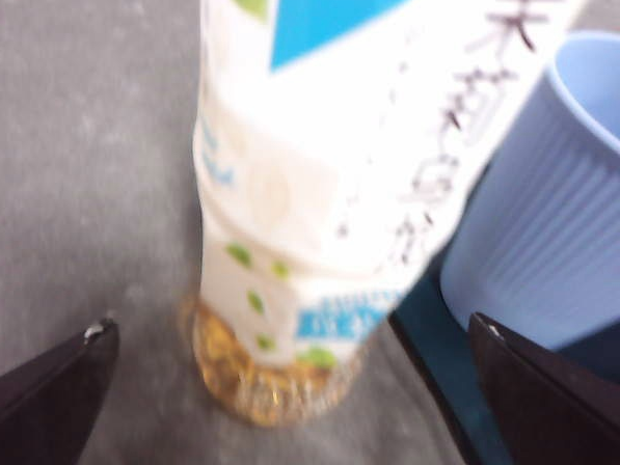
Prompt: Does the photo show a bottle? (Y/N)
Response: Y

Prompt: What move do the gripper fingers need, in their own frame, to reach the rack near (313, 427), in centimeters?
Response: rack not visible

